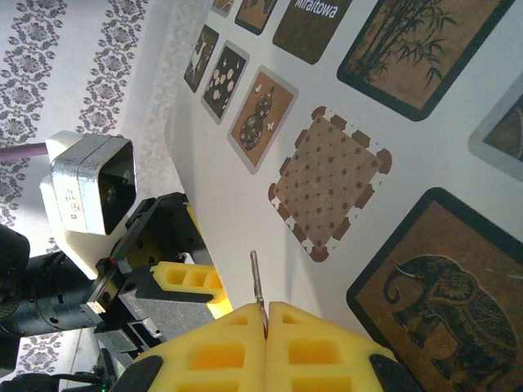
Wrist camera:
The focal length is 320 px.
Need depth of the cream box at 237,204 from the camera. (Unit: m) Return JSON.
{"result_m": 0.138}
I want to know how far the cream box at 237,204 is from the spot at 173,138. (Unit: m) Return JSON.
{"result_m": 0.108}
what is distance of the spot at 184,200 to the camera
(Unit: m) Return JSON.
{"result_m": 0.219}
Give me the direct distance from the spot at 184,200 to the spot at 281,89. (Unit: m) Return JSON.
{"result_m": 0.119}
